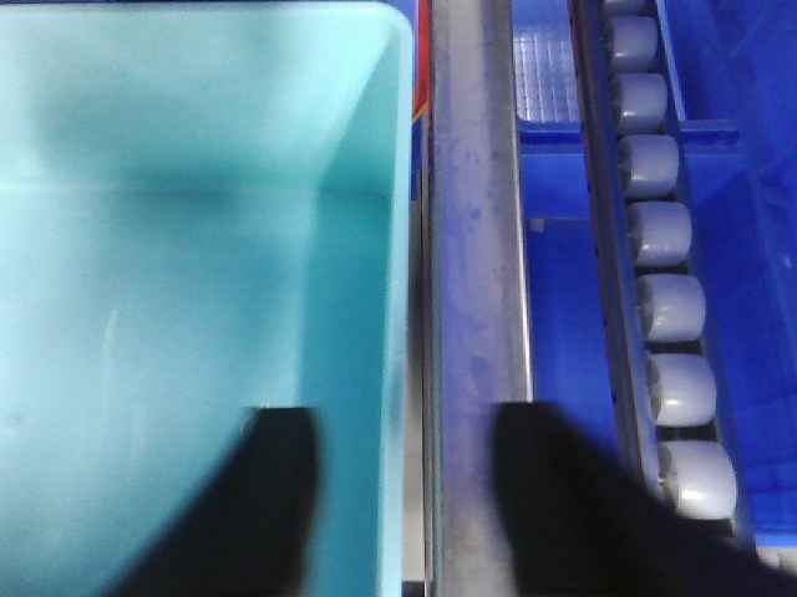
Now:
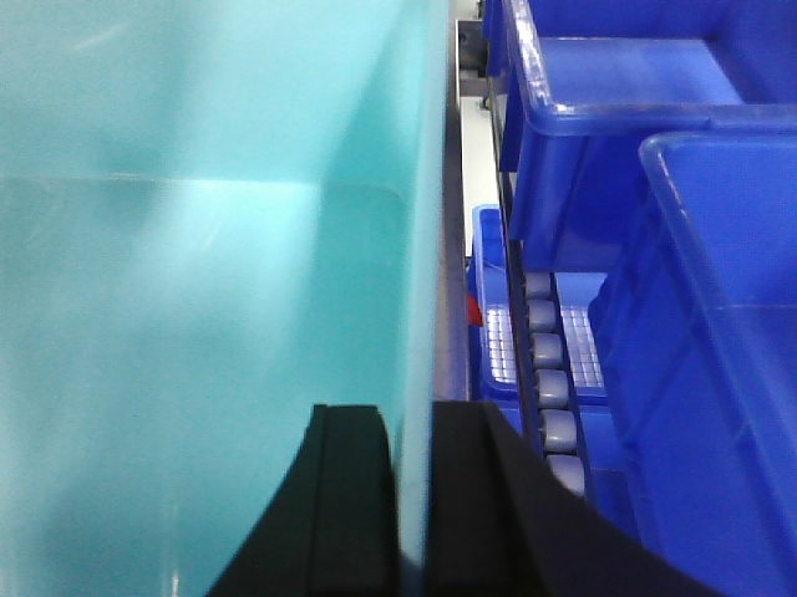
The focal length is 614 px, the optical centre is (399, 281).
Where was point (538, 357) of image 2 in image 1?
[618, 56]
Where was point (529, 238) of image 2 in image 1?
out of view
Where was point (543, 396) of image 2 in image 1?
[625, 115]
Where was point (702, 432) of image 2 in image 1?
out of view
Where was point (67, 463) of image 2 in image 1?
out of view
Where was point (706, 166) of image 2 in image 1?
out of view
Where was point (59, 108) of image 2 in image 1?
out of view
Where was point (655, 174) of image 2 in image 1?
out of view
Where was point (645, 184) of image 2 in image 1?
out of view
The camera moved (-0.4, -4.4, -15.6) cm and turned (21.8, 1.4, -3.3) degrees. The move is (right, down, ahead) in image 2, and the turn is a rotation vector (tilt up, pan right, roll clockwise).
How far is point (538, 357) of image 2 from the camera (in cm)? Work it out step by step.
Match in image 1: (618, 56)
Lens distortion: small
Corrected for the turn = (618, 56) rotated by (-21.8, -1.4, 3.3) degrees = (594, 311)
Parallax in x = 594 - 538 = 56 px
Pixels from centre = 594 - 399 = 195 px
Depth = (focal length * move right - pixels from centre * move ahead) / parallax = (614 * (-0.4) - 195 * (-15.6)) / 56 = (-245.6 - (-3042)) / 56 = 2796.4 / 56 = 49.9 cm
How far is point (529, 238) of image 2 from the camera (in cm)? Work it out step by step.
Match in image 1: out of view, so can't triangulate
Depth: about 52.9 cm
